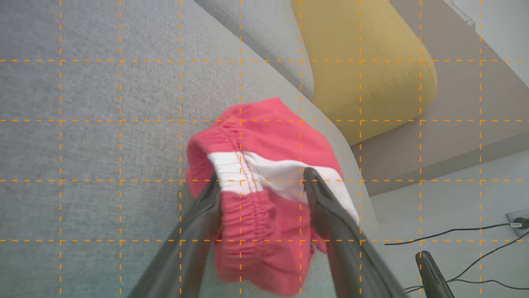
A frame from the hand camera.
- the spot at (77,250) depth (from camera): 3.5 inches.
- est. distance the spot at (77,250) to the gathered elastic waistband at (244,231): 3.0 inches.
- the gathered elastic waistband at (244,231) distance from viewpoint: 3.6 inches.
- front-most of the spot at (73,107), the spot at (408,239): The spot at (73,107).
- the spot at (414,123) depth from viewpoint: 31.0 inches.
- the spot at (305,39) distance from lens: 33.6 inches.
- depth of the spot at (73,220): 3.5 inches.
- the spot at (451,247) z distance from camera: 28.0 inches.
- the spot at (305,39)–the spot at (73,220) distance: 38.1 inches.
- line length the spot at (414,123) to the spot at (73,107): 38.7 inches.
